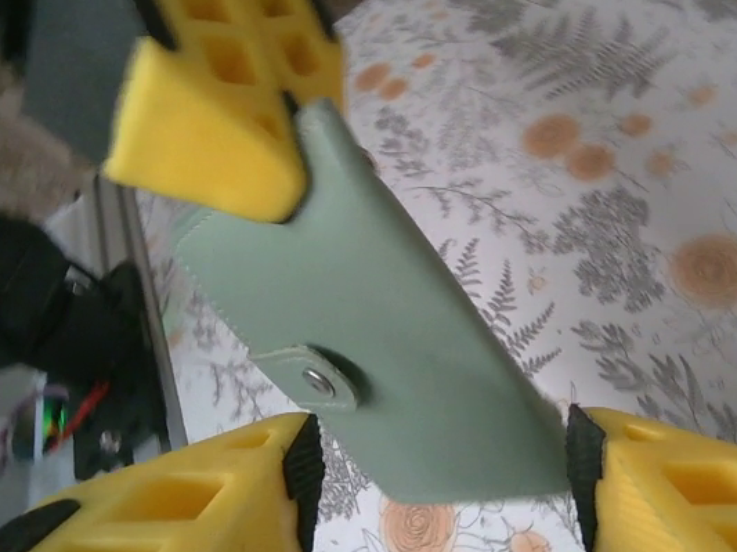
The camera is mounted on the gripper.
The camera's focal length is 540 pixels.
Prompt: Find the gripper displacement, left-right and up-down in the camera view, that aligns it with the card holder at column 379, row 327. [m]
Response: 0.014 to the left, 0.001 up

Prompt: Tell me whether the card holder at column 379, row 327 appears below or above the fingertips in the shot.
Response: above

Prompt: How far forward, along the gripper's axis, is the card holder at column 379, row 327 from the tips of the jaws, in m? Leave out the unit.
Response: 0.031

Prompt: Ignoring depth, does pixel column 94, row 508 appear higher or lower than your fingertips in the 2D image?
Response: lower

